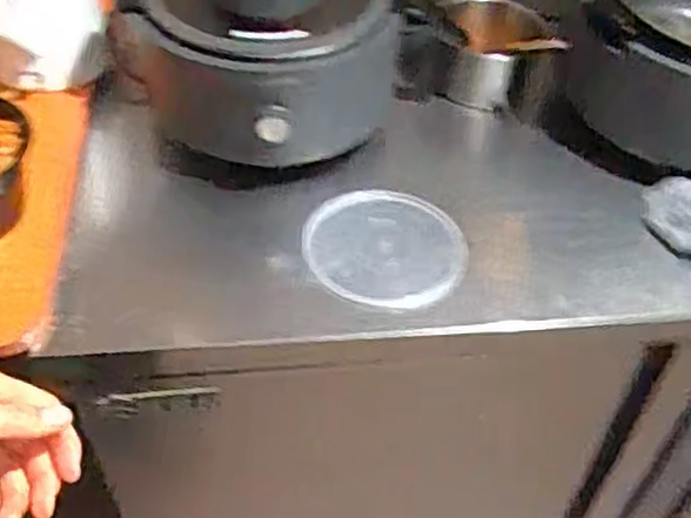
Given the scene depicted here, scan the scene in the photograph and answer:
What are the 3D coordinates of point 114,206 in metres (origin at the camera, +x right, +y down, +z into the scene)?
(-0.310, -0.072, 1.053)

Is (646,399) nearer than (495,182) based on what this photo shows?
Yes

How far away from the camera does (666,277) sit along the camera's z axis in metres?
0.844

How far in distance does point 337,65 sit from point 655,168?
0.439 metres

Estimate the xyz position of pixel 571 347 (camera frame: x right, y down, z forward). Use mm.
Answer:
(250, 97, 832)

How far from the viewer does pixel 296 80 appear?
80.3 cm

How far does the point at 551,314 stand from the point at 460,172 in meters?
0.334

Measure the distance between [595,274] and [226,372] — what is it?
0.429 m

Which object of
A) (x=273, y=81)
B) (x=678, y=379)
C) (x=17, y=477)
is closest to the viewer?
(x=17, y=477)

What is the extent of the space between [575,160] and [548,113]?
0.238ft

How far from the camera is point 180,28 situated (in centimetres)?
83.3

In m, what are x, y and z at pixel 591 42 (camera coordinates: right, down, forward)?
(0.304, -0.266, 0.924)

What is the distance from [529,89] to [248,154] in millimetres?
383

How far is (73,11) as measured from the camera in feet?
3.466

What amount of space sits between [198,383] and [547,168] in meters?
0.548

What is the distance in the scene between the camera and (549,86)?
98.8 cm

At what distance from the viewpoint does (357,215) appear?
0.901 meters

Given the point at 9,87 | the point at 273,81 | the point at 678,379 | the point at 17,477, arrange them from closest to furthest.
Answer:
the point at 17,477, the point at 273,81, the point at 678,379, the point at 9,87

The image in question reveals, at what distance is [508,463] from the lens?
1051mm

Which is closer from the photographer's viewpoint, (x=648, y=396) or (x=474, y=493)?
(x=648, y=396)

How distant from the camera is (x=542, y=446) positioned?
1019 millimetres

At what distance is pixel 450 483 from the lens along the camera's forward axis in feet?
3.548
